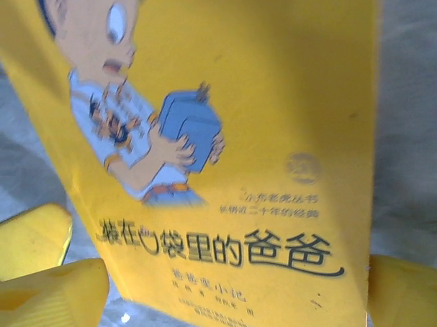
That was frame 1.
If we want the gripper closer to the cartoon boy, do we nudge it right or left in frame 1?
left
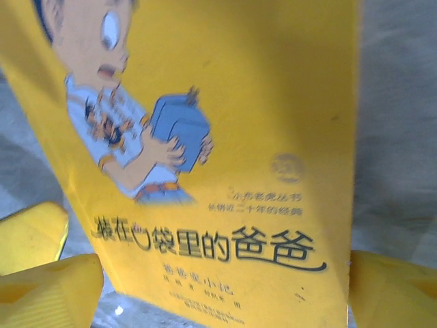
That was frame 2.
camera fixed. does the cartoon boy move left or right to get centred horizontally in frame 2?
right
